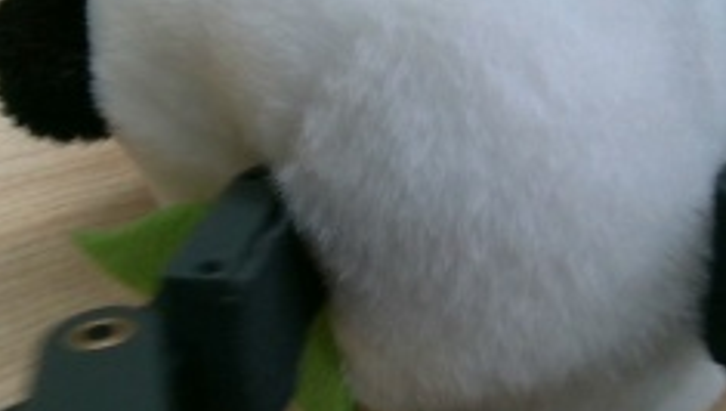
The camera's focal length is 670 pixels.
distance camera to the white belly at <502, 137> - 8.4cm.
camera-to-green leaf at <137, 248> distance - 11.6cm.
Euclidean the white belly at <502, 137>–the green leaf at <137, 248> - 6.6cm.
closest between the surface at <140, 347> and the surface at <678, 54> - The surface at <140, 347>.
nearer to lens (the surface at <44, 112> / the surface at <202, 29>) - The surface at <202, 29>.
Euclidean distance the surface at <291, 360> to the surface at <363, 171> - 2.6cm.
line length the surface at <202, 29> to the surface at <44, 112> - 5.3cm.
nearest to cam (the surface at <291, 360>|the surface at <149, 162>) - The surface at <291, 360>.
